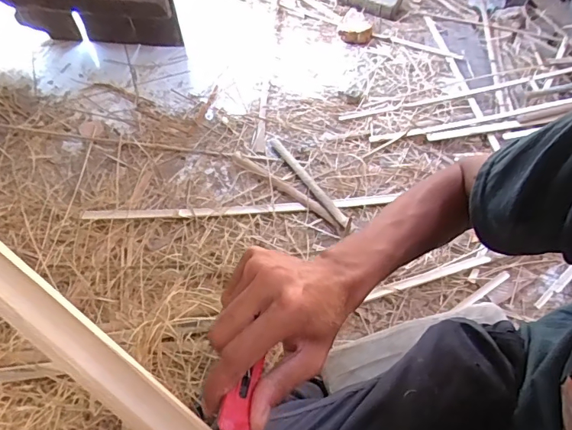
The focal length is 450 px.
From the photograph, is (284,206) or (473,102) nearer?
(284,206)

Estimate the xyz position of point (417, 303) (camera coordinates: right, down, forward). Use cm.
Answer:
(28.7, 19.3, 98.9)

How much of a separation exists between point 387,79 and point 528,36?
0.476 metres

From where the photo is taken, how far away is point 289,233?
1.089 m

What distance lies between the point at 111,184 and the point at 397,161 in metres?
0.753

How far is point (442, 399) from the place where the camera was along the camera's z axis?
1.558 ft

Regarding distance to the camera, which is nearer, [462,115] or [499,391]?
[499,391]

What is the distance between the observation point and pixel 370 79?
1367 mm

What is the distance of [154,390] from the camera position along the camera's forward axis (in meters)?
0.268

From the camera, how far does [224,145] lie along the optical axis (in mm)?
1250

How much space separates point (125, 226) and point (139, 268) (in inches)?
4.82

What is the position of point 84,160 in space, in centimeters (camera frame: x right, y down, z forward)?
(-54.9, -14.9, 123.4)

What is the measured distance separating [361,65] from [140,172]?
737 mm

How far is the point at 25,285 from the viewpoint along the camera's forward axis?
0.841ft

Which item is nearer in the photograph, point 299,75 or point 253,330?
point 253,330

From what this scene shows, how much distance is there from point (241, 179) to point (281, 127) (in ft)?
0.695

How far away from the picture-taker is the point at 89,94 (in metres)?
1.367

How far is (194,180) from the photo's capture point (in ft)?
3.890

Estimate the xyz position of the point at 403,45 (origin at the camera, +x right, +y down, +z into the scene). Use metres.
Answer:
(0.373, -0.536, 1.434)

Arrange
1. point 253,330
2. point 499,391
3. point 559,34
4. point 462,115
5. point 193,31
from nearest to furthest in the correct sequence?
point 253,330
point 499,391
point 462,115
point 559,34
point 193,31

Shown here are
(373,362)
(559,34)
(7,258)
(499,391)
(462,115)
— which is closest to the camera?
(7,258)

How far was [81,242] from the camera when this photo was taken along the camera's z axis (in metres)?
1.072

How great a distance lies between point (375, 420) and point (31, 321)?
1.062 ft
